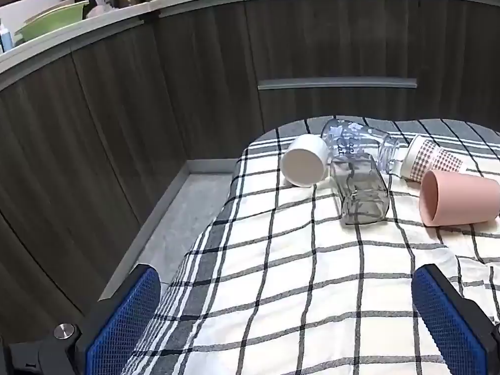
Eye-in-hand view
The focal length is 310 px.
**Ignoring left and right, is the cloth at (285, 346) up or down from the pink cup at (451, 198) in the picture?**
down

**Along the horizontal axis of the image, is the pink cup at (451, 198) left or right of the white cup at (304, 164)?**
right

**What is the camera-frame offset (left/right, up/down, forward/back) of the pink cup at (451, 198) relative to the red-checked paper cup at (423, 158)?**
right by 0.0 in / down by 2.1 in / back by 3.2 in

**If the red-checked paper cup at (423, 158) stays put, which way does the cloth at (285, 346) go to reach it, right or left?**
right

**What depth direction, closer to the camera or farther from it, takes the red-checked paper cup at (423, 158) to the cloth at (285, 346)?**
closer

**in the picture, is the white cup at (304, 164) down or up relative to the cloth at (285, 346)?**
up

